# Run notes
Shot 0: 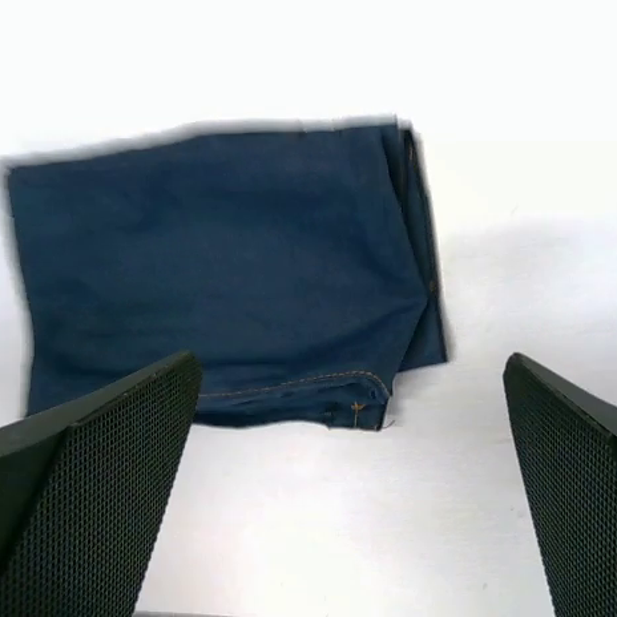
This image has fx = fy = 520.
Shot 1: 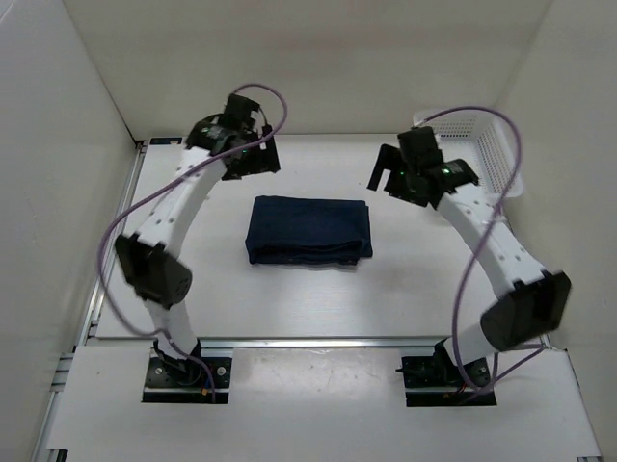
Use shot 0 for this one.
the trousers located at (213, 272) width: 217 millimetres
